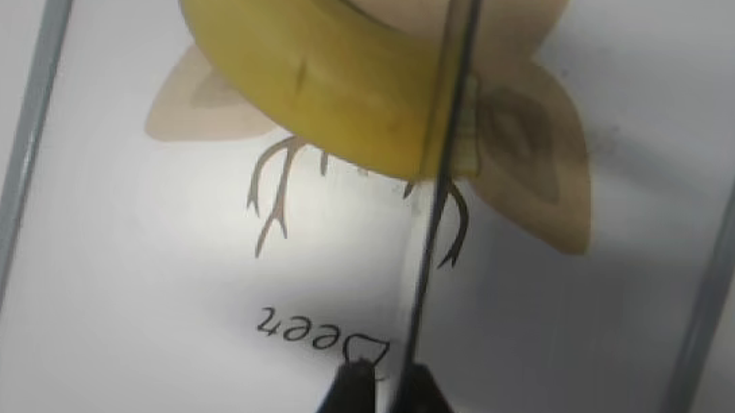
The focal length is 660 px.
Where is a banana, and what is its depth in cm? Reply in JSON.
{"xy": [358, 85], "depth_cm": 16.4}
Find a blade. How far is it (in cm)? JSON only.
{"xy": [463, 16], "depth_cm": 18.7}
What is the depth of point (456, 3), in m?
0.187
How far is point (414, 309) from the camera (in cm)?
20.0
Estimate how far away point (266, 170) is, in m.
0.195
